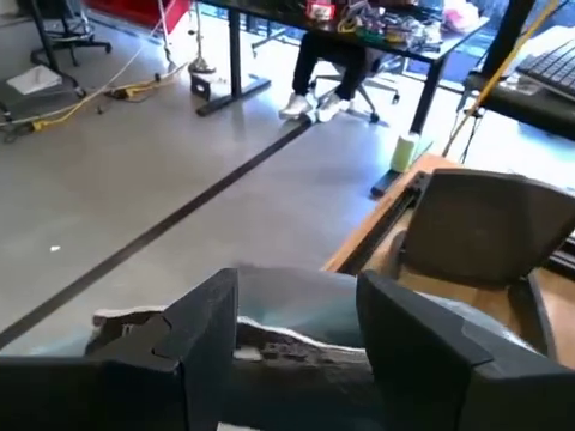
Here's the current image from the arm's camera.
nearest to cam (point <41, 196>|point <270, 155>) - point <41, 196>
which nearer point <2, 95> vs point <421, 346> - point <421, 346>
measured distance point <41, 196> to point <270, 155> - 1.3 meters
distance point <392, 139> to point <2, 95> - 2.7 meters
